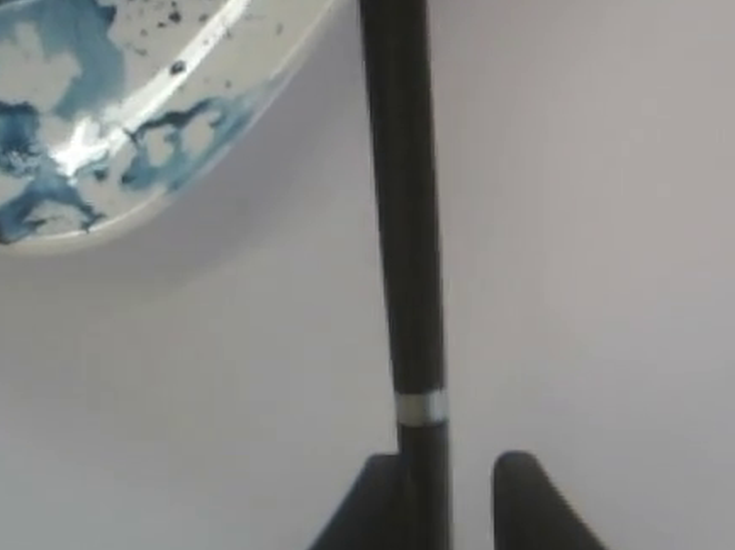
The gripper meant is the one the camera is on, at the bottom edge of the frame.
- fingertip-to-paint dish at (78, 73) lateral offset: Left by 65 millimetres.
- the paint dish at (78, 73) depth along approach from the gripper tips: 54 millimetres.
